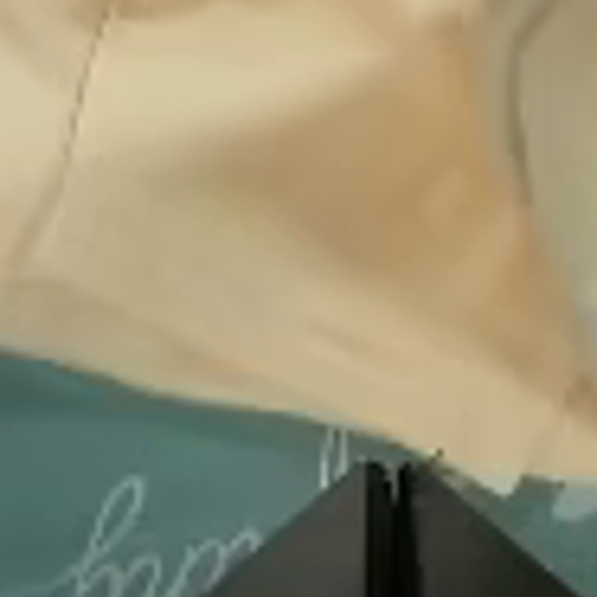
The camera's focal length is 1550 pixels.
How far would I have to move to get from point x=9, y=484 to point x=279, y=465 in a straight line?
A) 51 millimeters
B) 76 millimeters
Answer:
B) 76 millimeters
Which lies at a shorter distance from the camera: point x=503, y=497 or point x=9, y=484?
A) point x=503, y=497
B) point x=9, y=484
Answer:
B) point x=9, y=484
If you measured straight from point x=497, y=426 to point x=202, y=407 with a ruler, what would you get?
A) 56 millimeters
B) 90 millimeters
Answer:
B) 90 millimeters
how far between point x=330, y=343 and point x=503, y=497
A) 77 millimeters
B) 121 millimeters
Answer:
A) 77 millimeters
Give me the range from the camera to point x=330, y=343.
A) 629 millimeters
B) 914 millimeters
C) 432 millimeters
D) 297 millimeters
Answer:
C) 432 millimeters
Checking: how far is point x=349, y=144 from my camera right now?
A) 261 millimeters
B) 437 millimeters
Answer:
B) 437 millimeters
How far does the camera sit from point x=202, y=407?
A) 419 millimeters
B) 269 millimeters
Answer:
A) 419 millimeters
